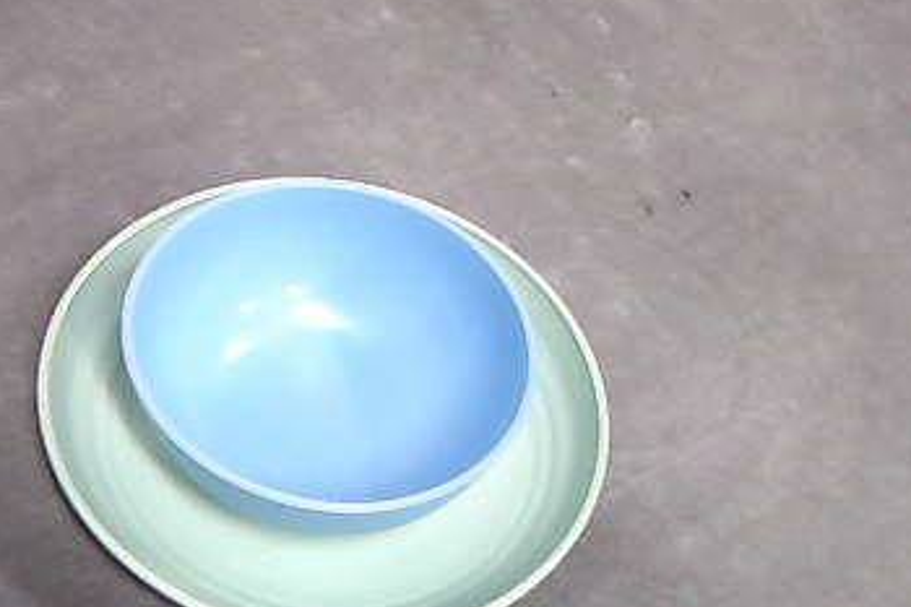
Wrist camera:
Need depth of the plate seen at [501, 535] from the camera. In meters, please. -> 0.412 meters from the camera.
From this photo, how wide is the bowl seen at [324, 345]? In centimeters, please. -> Probably around 13.9 centimeters.
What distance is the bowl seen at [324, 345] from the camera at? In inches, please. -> 17.6 inches.
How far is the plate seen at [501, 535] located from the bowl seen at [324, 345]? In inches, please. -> The distance is about 4.0 inches.
